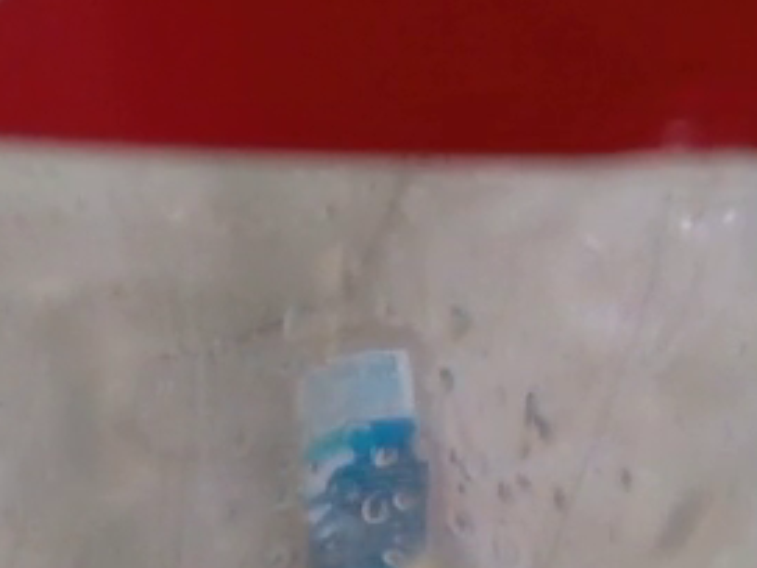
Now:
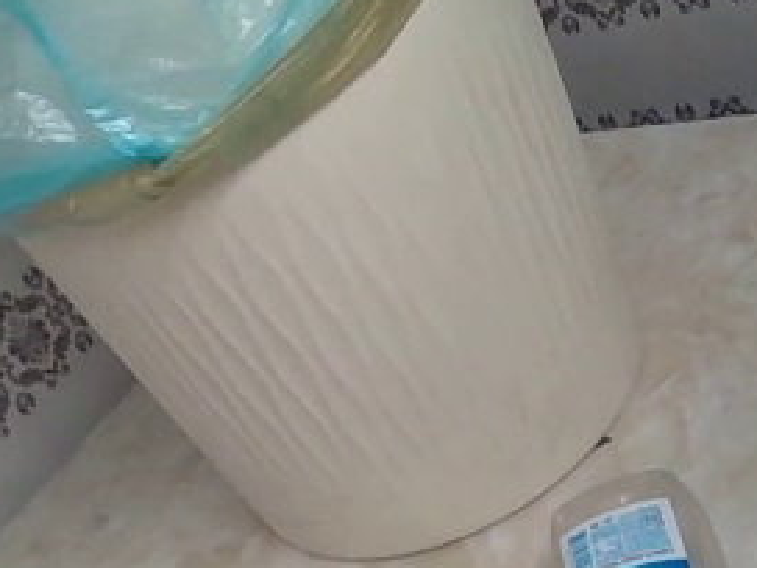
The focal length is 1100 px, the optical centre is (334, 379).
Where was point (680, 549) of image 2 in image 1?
[411, 409]
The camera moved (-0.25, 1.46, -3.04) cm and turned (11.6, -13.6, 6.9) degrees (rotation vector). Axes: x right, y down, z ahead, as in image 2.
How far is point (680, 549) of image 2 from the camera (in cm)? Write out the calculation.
Match in image 1: (411, 409)
Lens distortion: small
With the camera's turn undone = (411, 409) rotated by (-11.6, 13.6, -6.9) degrees = (707, 617)
Parallax in y = 617 − 549 = 68 px
Pixels from centre = 617 − 379 = 238 px
Depth = (focal length × move down − pixels from centre × move ahead) / parallax = (1100 × 1.46 − 238 × (-3.04)) / 68 = (1606 − (-723.52)) / 68 = 2329.52 / 68 = 34.3 cm
